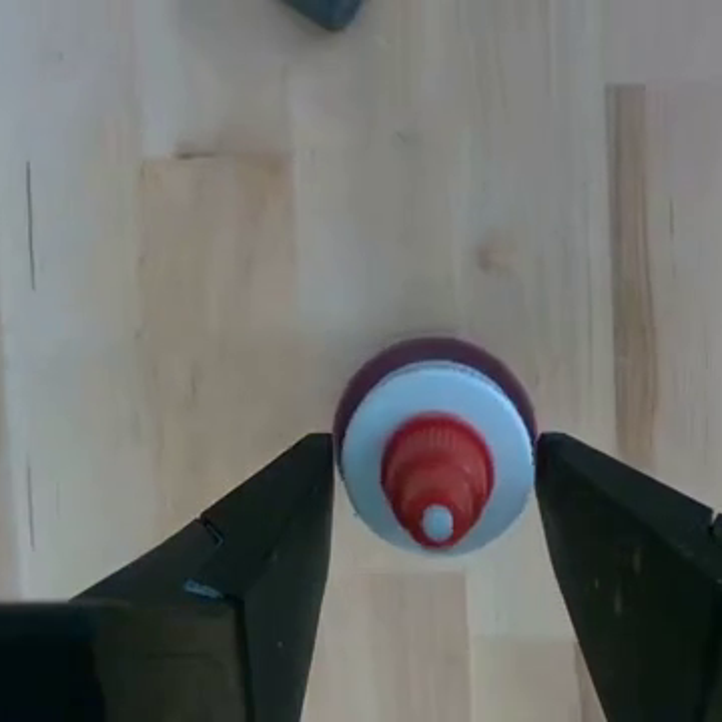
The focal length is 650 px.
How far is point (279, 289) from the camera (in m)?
0.19
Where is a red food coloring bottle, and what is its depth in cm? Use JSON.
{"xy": [434, 466], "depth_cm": 8.4}
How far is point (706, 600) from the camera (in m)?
0.06
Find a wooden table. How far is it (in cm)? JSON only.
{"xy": [49, 301], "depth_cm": 19.1}
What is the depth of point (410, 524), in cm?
8.4
